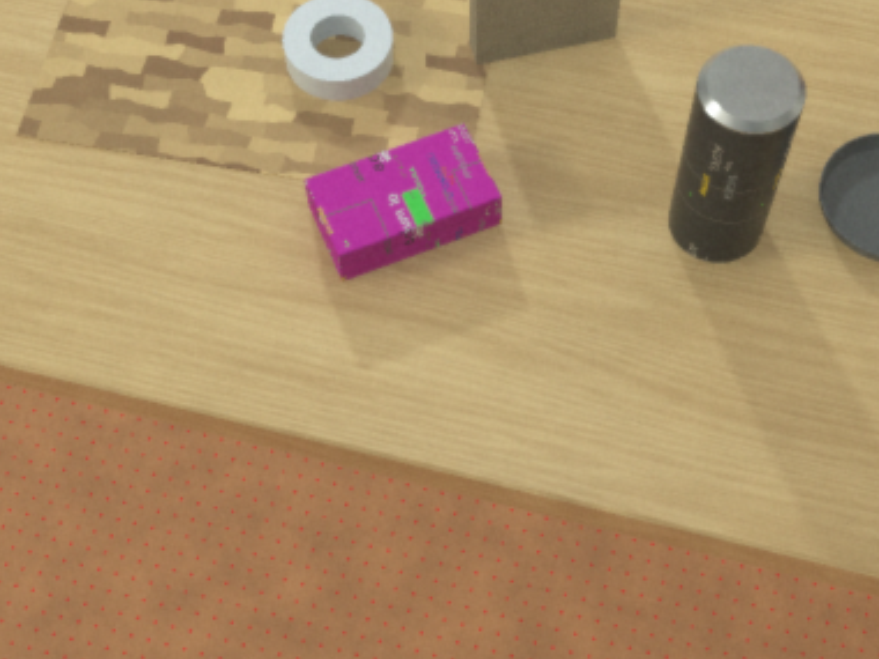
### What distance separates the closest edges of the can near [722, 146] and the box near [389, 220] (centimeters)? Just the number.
9.3

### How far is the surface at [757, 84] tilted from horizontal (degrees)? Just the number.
0

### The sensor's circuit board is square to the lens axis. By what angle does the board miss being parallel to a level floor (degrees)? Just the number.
27

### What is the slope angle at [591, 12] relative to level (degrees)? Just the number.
90

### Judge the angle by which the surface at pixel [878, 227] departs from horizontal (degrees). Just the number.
0

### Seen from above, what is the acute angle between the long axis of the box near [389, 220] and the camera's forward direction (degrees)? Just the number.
69

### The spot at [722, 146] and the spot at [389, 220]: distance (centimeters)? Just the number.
18.6

